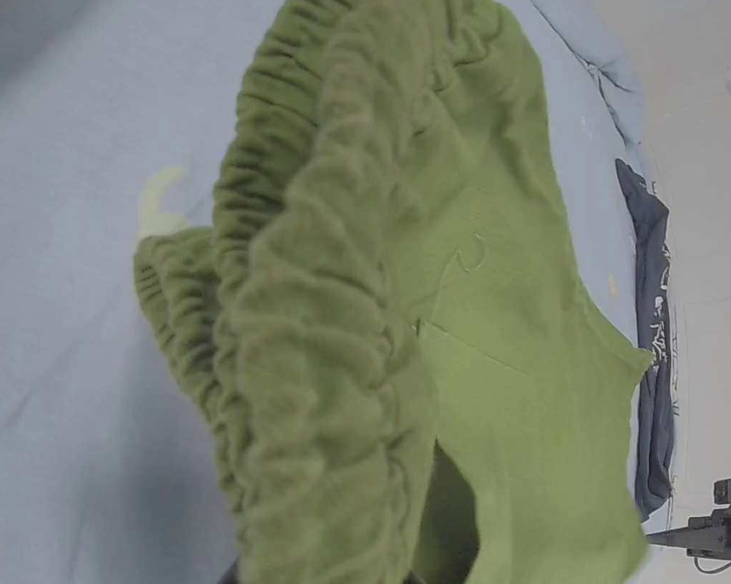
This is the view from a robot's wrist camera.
the spot at pixel (92, 314) depth - 8.6 cm.
closer to camera (the spot at pixel (579, 195) vs the spot at pixel (116, 86)) - The spot at pixel (116, 86).
larger camera distance the spot at pixel (60, 228) or the spot at pixel (635, 246) - The spot at pixel (635, 246).
range to the spot at pixel (159, 403) - 9.3 cm.
viewer distance to the spot at pixel (197, 193) - 11.3 cm.
the spot at pixel (635, 246) to the spot at pixel (60, 228) dist - 80.1 cm.
